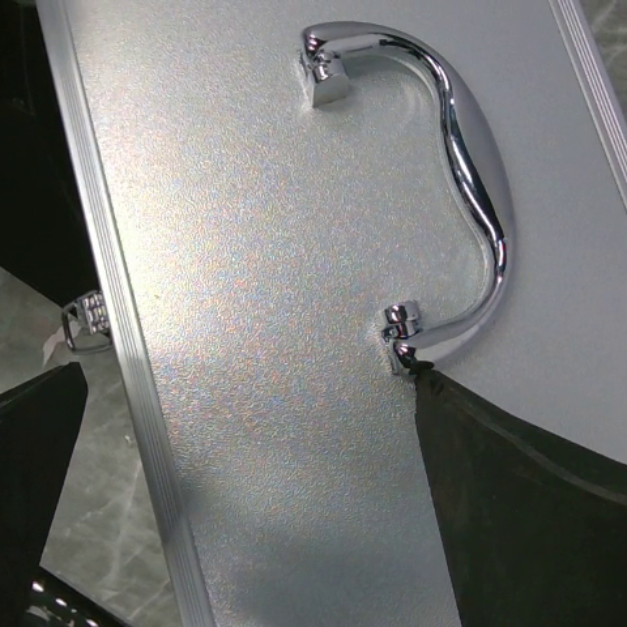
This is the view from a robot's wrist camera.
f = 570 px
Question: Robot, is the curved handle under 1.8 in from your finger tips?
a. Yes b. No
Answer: b

